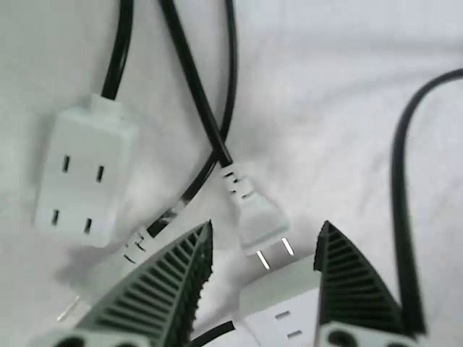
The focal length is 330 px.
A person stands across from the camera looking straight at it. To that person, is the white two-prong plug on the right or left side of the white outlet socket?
Left.

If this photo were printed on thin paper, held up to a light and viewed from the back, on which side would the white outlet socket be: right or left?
Right.

